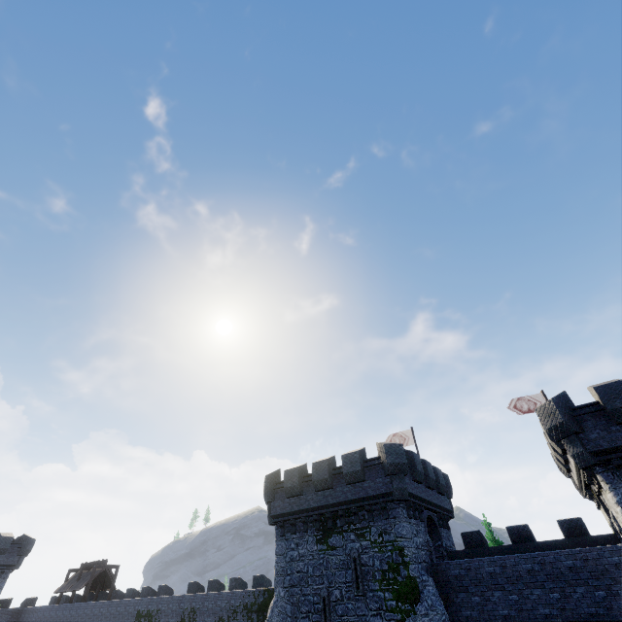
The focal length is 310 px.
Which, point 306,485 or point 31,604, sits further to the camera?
point 31,604

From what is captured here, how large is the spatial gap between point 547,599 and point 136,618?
33.7m

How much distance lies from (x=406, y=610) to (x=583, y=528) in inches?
475

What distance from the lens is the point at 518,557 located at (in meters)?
16.7

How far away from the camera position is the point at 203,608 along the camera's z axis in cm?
2531

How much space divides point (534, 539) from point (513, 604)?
537cm

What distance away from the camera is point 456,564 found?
1802 centimetres

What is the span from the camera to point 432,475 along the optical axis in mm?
23188

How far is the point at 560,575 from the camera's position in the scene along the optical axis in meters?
15.5

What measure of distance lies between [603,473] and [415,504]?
9993 mm

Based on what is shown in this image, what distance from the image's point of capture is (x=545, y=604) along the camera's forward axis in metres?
15.3

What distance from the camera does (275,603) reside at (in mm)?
19625

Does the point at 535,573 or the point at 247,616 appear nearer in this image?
the point at 535,573

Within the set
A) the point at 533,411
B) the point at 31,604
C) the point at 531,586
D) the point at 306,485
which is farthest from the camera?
the point at 31,604

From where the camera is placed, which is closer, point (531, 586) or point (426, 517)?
point (531, 586)

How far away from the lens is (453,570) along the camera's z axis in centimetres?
1795

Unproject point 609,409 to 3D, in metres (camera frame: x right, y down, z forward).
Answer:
(14.35, 4.74, 14.94)

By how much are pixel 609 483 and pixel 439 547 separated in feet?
40.1

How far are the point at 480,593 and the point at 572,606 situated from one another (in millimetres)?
4037

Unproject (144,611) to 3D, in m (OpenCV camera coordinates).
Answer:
(-15.26, 27.53, 28.47)

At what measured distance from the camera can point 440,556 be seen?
70.2ft

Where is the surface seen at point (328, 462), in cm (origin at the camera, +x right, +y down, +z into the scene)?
(128, 1074, 2211)

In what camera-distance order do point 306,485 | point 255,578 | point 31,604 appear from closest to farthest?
point 306,485 < point 255,578 < point 31,604
